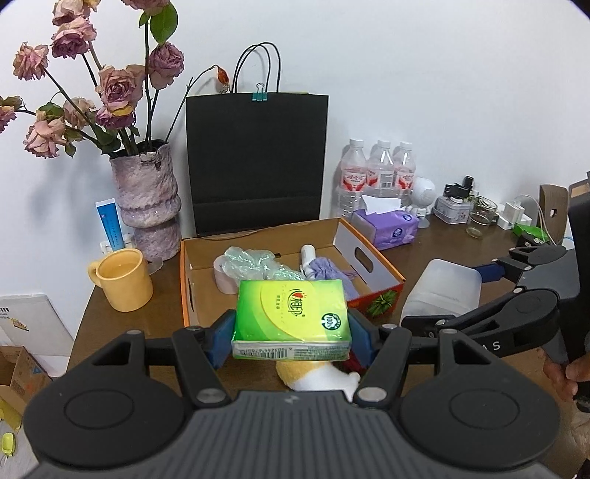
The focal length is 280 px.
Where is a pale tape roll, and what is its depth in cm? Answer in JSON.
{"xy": [221, 276], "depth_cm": 45.4}
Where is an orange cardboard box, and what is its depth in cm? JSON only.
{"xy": [384, 273], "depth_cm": 46.0}
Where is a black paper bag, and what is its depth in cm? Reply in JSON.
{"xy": [256, 162], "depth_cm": 48.6}
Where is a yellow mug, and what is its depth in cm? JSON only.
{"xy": [124, 280], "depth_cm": 39.2}
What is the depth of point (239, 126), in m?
0.445
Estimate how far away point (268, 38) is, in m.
0.454
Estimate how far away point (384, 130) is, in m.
0.632
